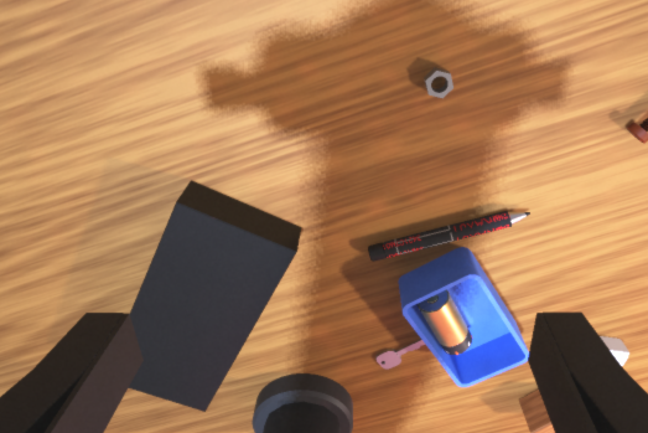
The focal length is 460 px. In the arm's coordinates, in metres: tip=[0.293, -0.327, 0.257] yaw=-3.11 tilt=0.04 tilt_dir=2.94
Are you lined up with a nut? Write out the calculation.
Nut: pixel (440, 91)
Where the gripper would land: (345, 92)
Offset right in the image ≈ 0.060 m
Offset up in the image ≈ 0.001 m
Image right, in the arm's axes = (cos(yaw), sin(yaw)) = (cos(-3.11), sin(-3.11)) = (-1.000, -0.032)
Image up, in the arm's axes = (-sin(yaw), cos(yaw)) = (0.032, -1.000)
Move = offset right × image right + offset up × image up = 0.060 × (-1.000, -0.032) + 0.001 × (0.032, -1.000) = (-0.060, -0.003) m
Target = tip + move = (0.293, -0.327) + (-0.060, -0.003) = (0.233, -0.330) m
Distance to move = √((-0.060)² + (-0.003)²) = 0.060 m
Lined up (within 0.02 m)? 0.060 ≥ 0.02, so no
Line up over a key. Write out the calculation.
Key: pixel (395, 356)
Where the gripper would land: (345, 92)
Offset right in the image ≈ 0.036 m
Offset up in the image ≈ -0.234 m
Image right, in the arm's axes = (cos(yaw), sin(yaw)) = (cos(-3.11), sin(-3.11)) = (-1.000, -0.032)
Image up, in the arm's axes = (-sin(yaw), cos(yaw)) = (0.032, -1.000)
Move = offset right × image right + offset up × image up = 0.036 × (-1.000, -0.032) + (-0.234) × (0.032, -1.000) = (-0.043, 0.233) m
Target = tip + move = (0.293, -0.327) + (-0.043, 0.233) = (0.250, -0.094) m
Distance to move = √((-0.043)² + 0.233²) = 0.237 m
Lined up before the move (within 0.02 m)? 0.237 ≥ 0.02, so no
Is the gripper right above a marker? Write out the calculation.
Marker: pixel (445, 235)
Where the gripper would land: (345, 92)
Offset right in the image ≈ 0.069 m
Offset up in the image ≈ -0.104 m
Image right, in the arm's axes = (cos(yaw), sin(yaw)) = (cos(-3.11), sin(-3.11)) = (-1.000, -0.032)
Image up, in the arm's axes = (-sin(yaw), cos(yaw)) = (0.032, -1.000)
Move = offset right × image right + offset up × image up = 0.069 × (-1.000, -0.032) + (-0.104) × (0.032, -1.000) = (-0.072, 0.102) m
Target = tip + move = (0.293, -0.327) + (-0.072, 0.102) = (0.221, -0.225) m
Distance to move = √((-0.072)² + 0.102²) = 0.125 m
Lined up (within 0.02 m)? 0.125 ≥ 0.02, so no
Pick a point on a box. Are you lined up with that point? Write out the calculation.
Box: pixel (206, 293)
Where the gripper would land: (345, 92)
Offset right in the image ≈ -0.102 m
Offset up in the image ≈ -0.135 m
Image right, in the arm's axes = (cos(yaw), sin(yaw)) = (cos(-3.11), sin(-3.11)) = (-1.000, -0.032)
Image up, in the arm's axes = (-sin(yaw), cos(yaw)) = (0.032, -1.000)
Move = offset right × image right + offset up × image up = -0.102 × (-1.000, -0.032) + (-0.135) × (0.032, -1.000) = (0.098, 0.138) m
Target = tip + move = (0.293, -0.327) + (0.098, 0.138) = (0.391, -0.189) m
Distance to move = √(0.098² + 0.138²) = 0.169 m
Lined up (within 0.02 m)? 0.169 ≥ 0.02, so no
